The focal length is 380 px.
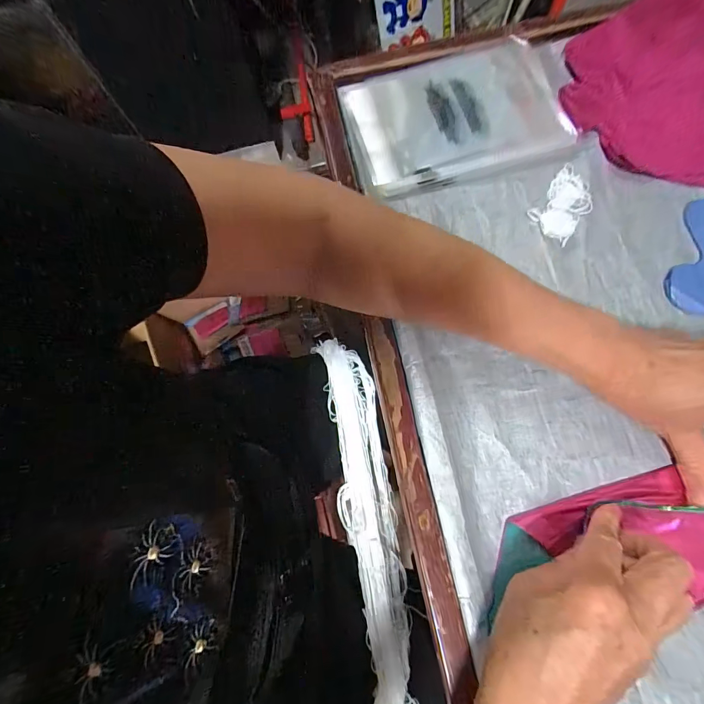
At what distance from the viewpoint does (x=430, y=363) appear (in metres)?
0.31

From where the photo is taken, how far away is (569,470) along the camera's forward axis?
11.26 inches

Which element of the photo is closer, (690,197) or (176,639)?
(176,639)

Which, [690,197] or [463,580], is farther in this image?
[690,197]

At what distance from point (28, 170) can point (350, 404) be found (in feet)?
1.22

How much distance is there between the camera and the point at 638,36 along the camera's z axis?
392mm

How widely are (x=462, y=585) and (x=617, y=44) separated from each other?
1.752 ft

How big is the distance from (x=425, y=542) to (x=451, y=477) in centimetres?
4.9

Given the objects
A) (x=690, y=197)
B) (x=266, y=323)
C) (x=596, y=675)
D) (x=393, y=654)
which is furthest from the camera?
(x=266, y=323)

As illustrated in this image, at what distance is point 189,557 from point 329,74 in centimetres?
44.6

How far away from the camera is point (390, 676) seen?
385 millimetres

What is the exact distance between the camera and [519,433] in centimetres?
29.5

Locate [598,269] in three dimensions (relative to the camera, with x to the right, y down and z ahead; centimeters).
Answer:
(21.4, -7.2, 32.7)

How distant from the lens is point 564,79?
0.38 metres

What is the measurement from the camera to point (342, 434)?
47.1cm

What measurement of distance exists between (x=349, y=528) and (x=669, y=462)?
0.32 m

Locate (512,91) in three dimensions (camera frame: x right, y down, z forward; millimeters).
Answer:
(158, -256, 369)

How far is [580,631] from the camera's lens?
19.8 centimetres

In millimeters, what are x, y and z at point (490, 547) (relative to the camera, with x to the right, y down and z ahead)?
(100, 142, 273)

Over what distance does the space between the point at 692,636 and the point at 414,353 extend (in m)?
0.27

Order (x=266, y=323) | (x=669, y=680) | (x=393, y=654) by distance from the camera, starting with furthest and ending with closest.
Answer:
(x=266, y=323) > (x=393, y=654) > (x=669, y=680)

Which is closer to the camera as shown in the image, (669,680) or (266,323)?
(669,680)

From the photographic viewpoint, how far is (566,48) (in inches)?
15.30
